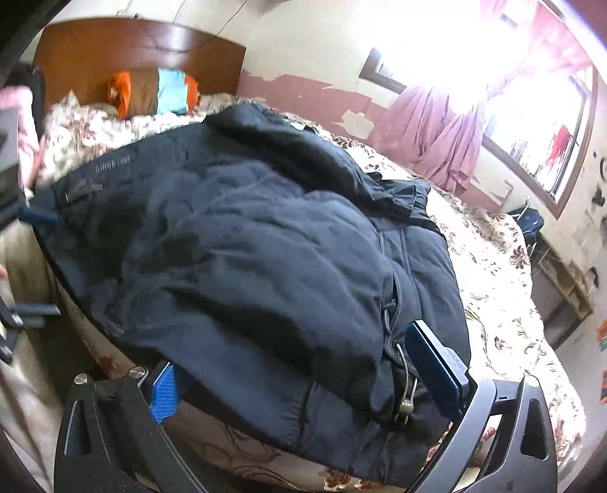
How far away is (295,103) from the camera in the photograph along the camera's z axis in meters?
1.36

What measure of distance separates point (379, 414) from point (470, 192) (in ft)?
5.17

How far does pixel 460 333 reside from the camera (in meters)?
0.18

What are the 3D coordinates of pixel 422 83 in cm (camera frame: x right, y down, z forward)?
(70.3, -104.1, 98.4)

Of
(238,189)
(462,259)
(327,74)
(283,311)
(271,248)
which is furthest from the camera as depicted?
(327,74)

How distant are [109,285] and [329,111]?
1563 mm

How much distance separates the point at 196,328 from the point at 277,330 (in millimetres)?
49

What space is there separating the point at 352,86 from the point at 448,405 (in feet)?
5.32

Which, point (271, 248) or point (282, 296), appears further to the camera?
point (271, 248)

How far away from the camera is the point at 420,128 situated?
43.92 inches

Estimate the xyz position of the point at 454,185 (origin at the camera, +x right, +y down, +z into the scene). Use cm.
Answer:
(92.2, -44.1, 118.4)

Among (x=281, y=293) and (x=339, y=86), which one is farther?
(x=339, y=86)

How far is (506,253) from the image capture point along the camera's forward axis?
0.87 meters

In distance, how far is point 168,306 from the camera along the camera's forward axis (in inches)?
5.03

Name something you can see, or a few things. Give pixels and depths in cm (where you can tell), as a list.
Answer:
- wooden headboard (140,49)
- floral bedspread (489,242): 96.9 cm

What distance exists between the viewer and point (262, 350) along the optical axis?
0.13m

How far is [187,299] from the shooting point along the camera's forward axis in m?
0.14

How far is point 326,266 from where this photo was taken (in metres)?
0.18
